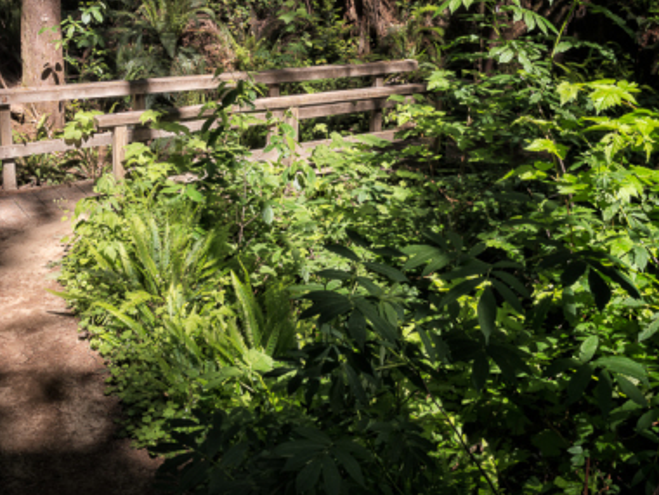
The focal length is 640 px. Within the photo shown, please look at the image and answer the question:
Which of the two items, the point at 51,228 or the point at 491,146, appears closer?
the point at 491,146

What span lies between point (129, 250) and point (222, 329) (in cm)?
129

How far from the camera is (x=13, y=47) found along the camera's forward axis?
10255 mm

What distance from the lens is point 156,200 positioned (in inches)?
238

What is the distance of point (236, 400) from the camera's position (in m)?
3.80

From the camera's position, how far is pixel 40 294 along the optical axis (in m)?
5.25

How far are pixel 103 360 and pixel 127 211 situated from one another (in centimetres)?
146

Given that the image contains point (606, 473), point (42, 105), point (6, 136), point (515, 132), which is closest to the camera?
point (606, 473)

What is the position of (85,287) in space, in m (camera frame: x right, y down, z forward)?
(-1.94, 0.31, 5.16)

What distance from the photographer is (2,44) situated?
10.2 meters

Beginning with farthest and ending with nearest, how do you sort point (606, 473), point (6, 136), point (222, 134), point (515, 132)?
1. point (6, 136)
2. point (222, 134)
3. point (515, 132)
4. point (606, 473)

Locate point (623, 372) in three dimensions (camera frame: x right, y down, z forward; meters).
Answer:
(0.96, 0.40, 2.10)

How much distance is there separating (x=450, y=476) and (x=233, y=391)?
1.39 m

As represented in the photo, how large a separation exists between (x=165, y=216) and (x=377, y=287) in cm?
403

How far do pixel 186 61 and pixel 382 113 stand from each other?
143 inches

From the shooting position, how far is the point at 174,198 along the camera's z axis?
5305 mm

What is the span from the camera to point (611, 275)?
1773mm

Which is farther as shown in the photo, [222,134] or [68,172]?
[68,172]

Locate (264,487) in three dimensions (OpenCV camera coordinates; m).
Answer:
(-0.20, 0.72, 2.00)

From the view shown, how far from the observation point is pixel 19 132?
7.93 m

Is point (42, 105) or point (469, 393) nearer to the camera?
point (469, 393)

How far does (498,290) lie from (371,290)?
36 cm

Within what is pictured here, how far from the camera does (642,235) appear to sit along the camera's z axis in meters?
2.50
